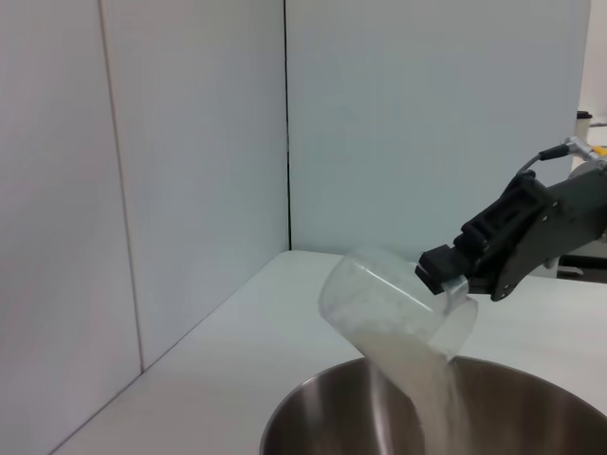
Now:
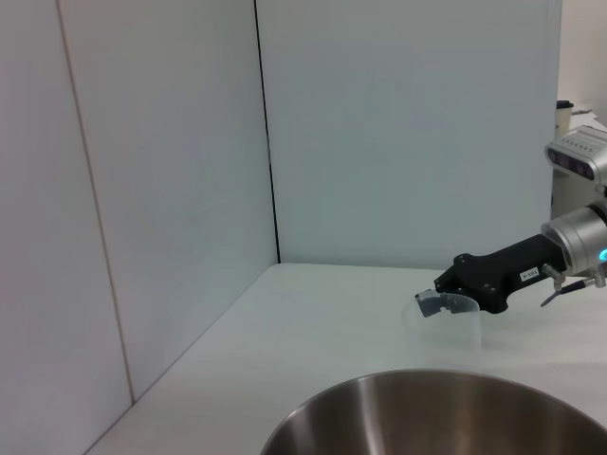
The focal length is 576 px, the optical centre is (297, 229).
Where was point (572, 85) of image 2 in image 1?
[591, 97]
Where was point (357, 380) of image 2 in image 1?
[366, 360]
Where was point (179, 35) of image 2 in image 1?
[210, 15]
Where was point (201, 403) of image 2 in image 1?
[208, 377]
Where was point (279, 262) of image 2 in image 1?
[290, 249]
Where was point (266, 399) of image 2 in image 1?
[273, 378]
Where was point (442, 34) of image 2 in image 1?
[468, 32]
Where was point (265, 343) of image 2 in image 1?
[273, 325]
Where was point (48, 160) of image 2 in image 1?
[79, 126]
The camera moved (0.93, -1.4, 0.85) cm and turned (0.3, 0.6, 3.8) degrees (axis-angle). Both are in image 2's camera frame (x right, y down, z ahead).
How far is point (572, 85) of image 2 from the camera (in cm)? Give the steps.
Match in image 1: (591, 97)
Lens distortion: small
Without the rotation = (591, 97) rotated by (-0.3, -0.6, -3.8) degrees = (574, 82)
Parallax in y = 82 - 85 = -3 px, too small to triangulate
Estimated depth ~ 222.8 cm
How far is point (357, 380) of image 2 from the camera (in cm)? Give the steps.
Match in image 1: (366, 360)
Lens distortion: small
Without the rotation = (366, 360) rotated by (-0.3, -0.6, -3.8) degrees = (369, 358)
Parallax in y = 358 - 380 = -22 px
Pixels from centre = 358 - 229 = 129 px
Depth = (focal length * move down - pixels from centre * move ahead) / parallax = (576 * (-1.4) - 129 * 0.85) / (-22) = (-806.4 - 109.65) / (-22) = -916.05 / (-22) = 41.6 cm
